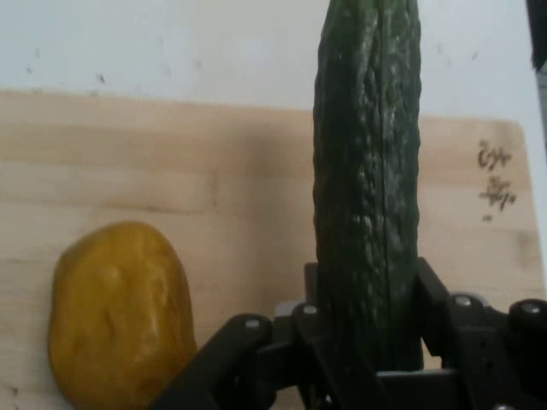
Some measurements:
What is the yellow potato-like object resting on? The yellow potato-like object is resting on a wooden board.
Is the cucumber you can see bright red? No, it's dark green.
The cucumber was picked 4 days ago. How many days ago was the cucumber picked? 4 days ago.
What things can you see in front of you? I can see a cucumber, a yellow potato-like object, a wooden board with dark writing, a white surface and my black gripper.
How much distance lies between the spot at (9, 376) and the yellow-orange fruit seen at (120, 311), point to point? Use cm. I get 8.0 centimeters.
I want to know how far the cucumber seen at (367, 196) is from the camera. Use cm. Somewhere near 15.1 centimeters.
